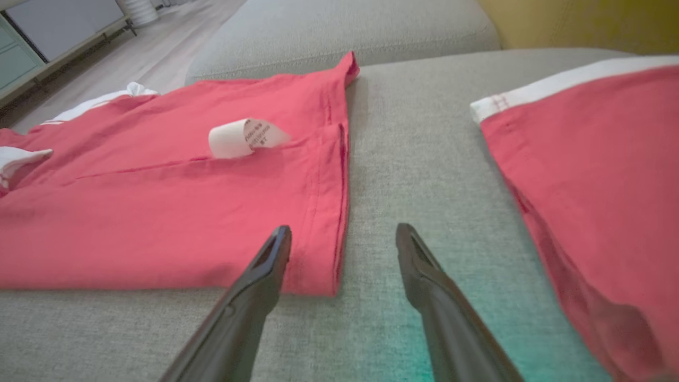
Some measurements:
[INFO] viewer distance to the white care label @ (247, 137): 15.2 centimeters
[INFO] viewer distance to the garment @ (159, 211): 15.1 centimeters
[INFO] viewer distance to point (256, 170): 16.0 centimeters
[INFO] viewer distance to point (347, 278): 11.5 centimeters
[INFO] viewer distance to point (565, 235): 9.0 centimeters
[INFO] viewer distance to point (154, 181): 17.1 centimeters
